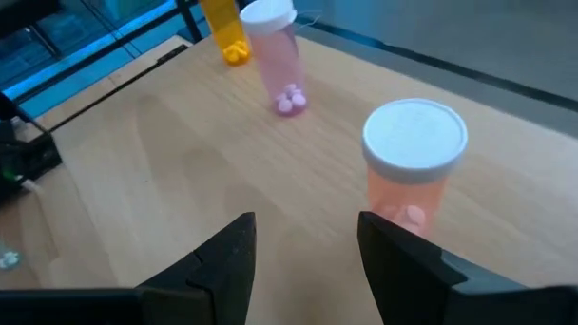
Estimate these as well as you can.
From the end effector fingertips to the pink bottle at (x=269, y=14) it is 10.2 centimeters.
